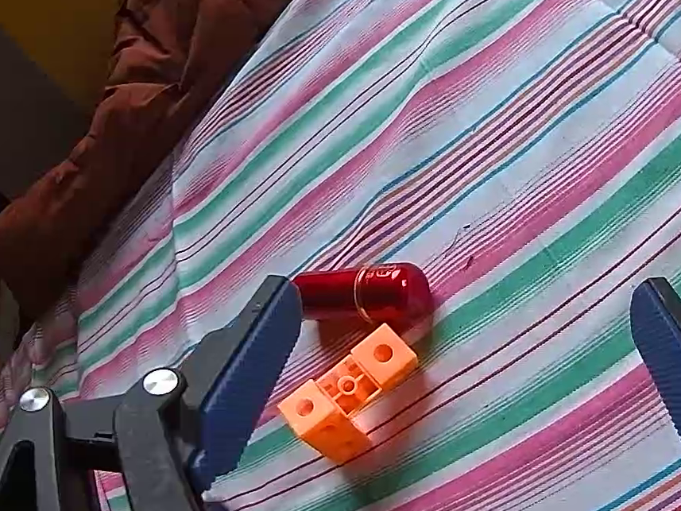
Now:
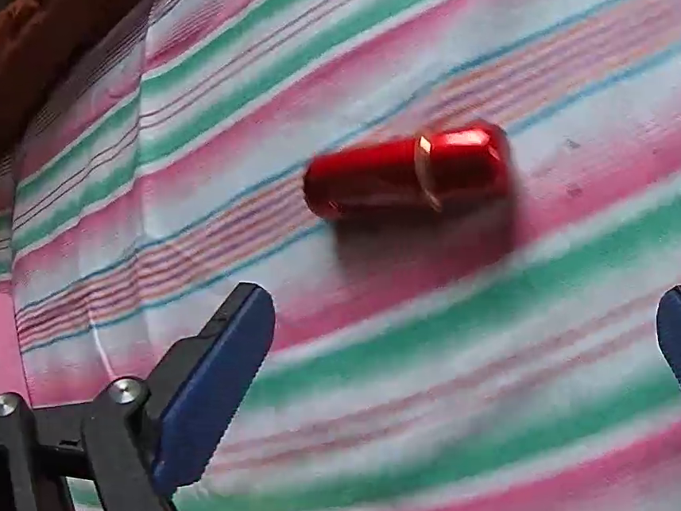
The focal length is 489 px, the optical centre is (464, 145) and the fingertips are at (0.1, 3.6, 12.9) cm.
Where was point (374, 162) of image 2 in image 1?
[335, 283]
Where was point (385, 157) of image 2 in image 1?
[341, 280]
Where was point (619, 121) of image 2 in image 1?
[499, 203]
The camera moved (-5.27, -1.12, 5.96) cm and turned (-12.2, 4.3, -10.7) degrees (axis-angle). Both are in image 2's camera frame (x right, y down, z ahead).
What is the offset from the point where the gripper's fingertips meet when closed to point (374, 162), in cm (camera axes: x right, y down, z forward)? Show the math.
Match in image 1: (335, 283)
Lens distortion: too large to triangulate
Depth ≈ 15.3 cm
Right of the camera = (x - centre x) × depth / focal length = (374 - 464) × 15.3 / 489 = -2.8 cm
Down from the camera = (y - centre y) × depth / focal length = (162 - 145) × 15.3 / 489 = 0.5 cm
Offset = (right, down, depth) - fingertips = (-2.8, 0.5, 15.3) - (0.1, 3.6, 12.9) = (-2.9, -3.1, 2.4) cm
Between the fingers? no
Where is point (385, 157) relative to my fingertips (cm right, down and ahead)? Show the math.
Match in image 1: (341, 280)
Lens distortion: too large to triangulate
Depth ≈ 15.2 cm
Right of the camera = (x - centre x) × depth / focal length = (385 - 464) × 15.2 / 489 = -2.5 cm
Down from the camera = (y - centre y) × depth / focal length = (157 - 145) × 15.2 / 489 = 0.4 cm
Offset = (right, down, depth) - fingertips = (-2.5, 0.4, 15.2) - (0.1, 3.6, 12.9) = (-2.6, -3.2, 2.3) cm
Between the fingers? no
